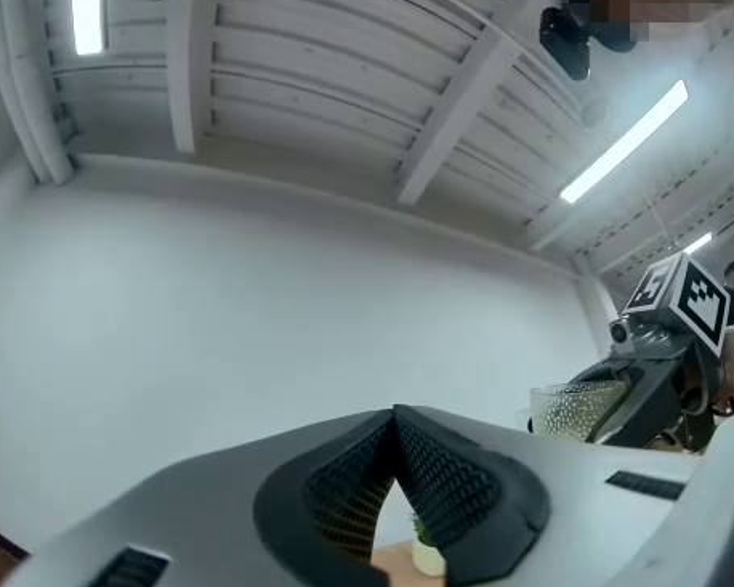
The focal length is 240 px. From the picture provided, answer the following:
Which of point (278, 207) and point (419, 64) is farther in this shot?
point (278, 207)

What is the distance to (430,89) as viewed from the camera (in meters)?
1.126

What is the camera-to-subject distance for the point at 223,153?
1.373 meters

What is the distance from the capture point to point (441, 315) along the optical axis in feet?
4.940

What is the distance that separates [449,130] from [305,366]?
1.474m

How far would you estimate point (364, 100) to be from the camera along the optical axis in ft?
4.006

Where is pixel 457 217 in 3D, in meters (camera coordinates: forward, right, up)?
(1.803, 0.727, 0.618)

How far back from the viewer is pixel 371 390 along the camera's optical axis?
1.192 metres

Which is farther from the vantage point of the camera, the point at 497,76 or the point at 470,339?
the point at 470,339

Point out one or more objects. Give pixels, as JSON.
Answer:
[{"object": "cup", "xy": [582, 408]}]

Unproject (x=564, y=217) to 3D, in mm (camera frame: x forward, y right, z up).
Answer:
(1694, 1780, 679)

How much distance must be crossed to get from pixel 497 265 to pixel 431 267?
731 mm

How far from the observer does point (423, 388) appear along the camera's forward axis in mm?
1265

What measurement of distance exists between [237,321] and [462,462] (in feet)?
4.166

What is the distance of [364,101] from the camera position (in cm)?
123.3

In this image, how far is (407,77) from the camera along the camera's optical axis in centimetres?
108.0

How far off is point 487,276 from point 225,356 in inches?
72.99
